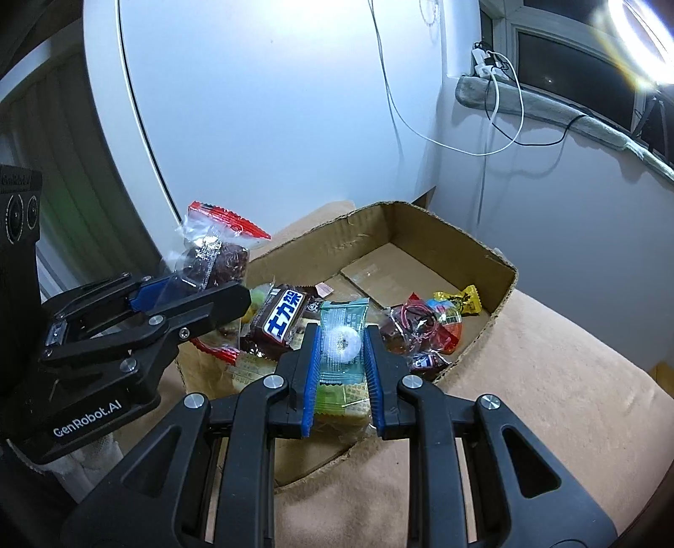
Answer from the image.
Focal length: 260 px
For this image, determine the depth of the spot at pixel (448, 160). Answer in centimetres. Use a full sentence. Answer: The estimated depth of the spot at pixel (448, 160) from the camera is 60.6 centimetres.
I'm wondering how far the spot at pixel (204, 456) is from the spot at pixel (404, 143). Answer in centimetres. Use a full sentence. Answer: Measured point to point, the spot at pixel (404, 143) and the spot at pixel (204, 456) are 56.1 centimetres apart.
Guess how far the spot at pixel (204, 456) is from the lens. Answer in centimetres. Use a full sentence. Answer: Measured from the camera, the spot at pixel (204, 456) is 5.0 centimetres away.
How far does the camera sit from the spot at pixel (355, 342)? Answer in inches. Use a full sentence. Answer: Measured from the camera, the spot at pixel (355, 342) is 4.5 inches away.
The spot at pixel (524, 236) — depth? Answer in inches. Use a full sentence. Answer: The distance between the lens and the spot at pixel (524, 236) is 21.2 inches.
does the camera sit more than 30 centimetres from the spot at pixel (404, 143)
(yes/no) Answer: yes
